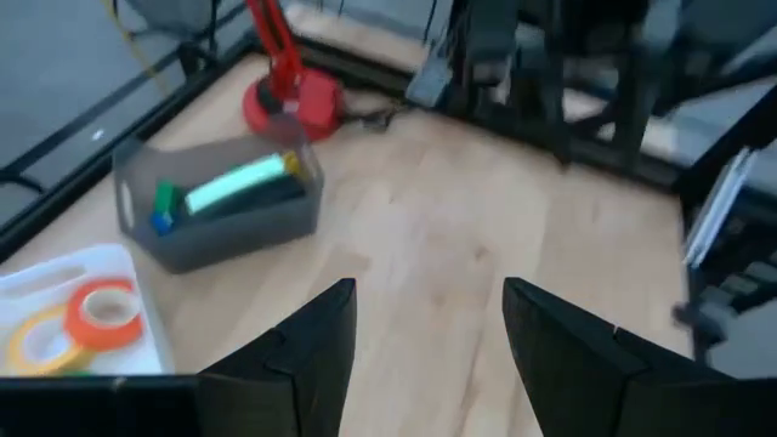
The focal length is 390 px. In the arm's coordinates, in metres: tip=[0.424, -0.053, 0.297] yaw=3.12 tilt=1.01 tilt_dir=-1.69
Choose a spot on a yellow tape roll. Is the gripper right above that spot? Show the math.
Yellow tape roll: pixel (44, 353)
Where the gripper would land: below the picture
Offset right in the picture ≈ -0.272 m
Offset up in the picture ≈ 0.064 m
Picture right, in the arm's axes = (cos(yaw), sin(yaw)) = (cos(3.12), sin(3.12)) = (-1.000, 0.022)
Picture up, in the arm's axes = (-sin(yaw), cos(yaw)) = (-0.022, -1.000)
Move = offset right × picture right + offset up × picture up = -0.272 × (-1.000, 0.022) + 0.064 × (-0.022, -1.000) = (0.271, -0.070) m
Goal = tip + move = (0.424, -0.053) + (0.271, -0.070) = (0.695, -0.123) m
Length of the move = √(0.271² + (-0.070)²) = 0.280 m
Lined up (within 0.02 m)? 0.280 ≥ 0.02, so no
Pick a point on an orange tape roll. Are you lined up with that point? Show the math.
Orange tape roll: pixel (103, 325)
Where the gripper would land: below the picture
Offset right in the picture ≈ -0.221 m
Offset up in the picture ≈ 0.081 m
Picture right, in the arm's axes = (cos(yaw), sin(yaw)) = (cos(3.12), sin(3.12)) = (-1.000, 0.022)
Picture up, in the arm's axes = (-sin(yaw), cos(yaw)) = (-0.022, -1.000)
Move = offset right × picture right + offset up × picture up = -0.221 × (-1.000, 0.022) + 0.081 × (-0.022, -1.000) = (0.219, -0.086) m
Goal = tip + move = (0.424, -0.053) + (0.219, -0.086) = (0.643, -0.139) m
Length of the move = √(0.219² + (-0.086)²) = 0.235 m
Lined up (within 0.02 m)? 0.235 ≥ 0.02, so no
